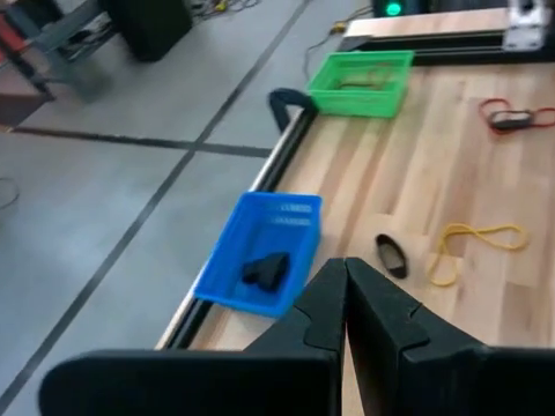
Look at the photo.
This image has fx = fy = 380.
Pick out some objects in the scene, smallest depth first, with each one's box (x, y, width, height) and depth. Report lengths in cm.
1. black object: [375, 235, 33, 43]; 41.0 cm
2. yellow cord: [428, 223, 100, 64]; 44.1 cm
3. black object: [242, 252, 47, 40]; 44.4 cm
4. blue plastic bin: [194, 192, 127, 126]; 51.0 cm
5. black object: [488, 110, 46, 23]; 51.4 cm
6. black object: [268, 88, 48, 45]; 65.9 cm
7. green plastic bin: [308, 51, 106, 67]; 67.7 cm

